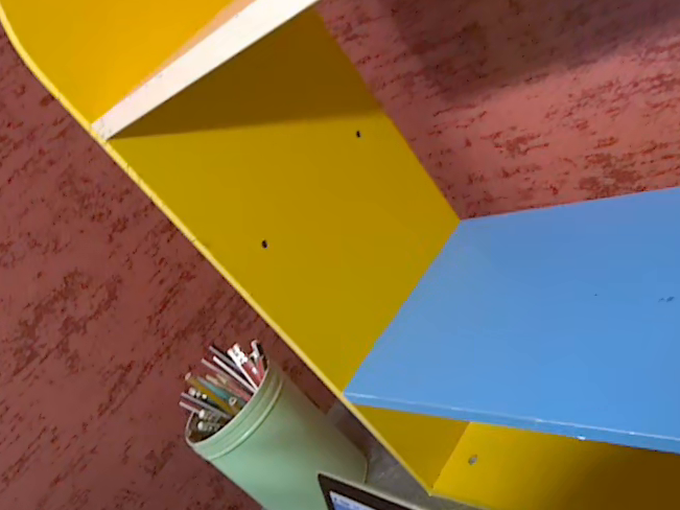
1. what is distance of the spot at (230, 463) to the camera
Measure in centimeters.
It's 68.4 centimeters away.
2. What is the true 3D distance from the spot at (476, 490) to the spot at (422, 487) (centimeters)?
About 6.0 centimeters apart.
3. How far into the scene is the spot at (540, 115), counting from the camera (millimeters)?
Looks like 616 millimeters.
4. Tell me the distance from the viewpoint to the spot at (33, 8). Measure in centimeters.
Around 49.8 centimeters.
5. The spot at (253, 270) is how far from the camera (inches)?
The spot at (253, 270) sits about 22.1 inches away.
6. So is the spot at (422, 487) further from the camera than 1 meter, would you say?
No
